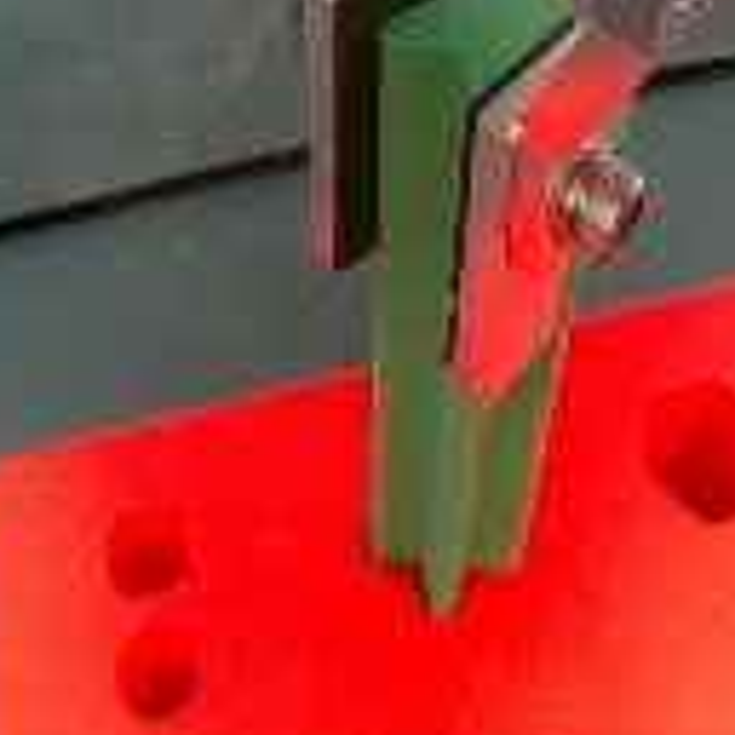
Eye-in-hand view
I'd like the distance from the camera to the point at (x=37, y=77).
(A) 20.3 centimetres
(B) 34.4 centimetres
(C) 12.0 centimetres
(B) 34.4 centimetres
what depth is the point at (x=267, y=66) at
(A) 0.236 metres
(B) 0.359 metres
(B) 0.359 metres
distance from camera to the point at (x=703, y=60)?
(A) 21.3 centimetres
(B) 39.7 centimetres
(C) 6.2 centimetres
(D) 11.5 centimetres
(B) 39.7 centimetres
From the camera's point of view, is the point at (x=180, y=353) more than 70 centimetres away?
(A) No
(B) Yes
(A) No
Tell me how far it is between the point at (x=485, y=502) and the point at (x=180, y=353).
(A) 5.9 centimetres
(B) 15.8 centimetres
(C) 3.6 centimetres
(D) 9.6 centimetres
(B) 15.8 centimetres
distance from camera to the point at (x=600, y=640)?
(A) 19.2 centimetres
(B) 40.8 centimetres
(A) 19.2 centimetres
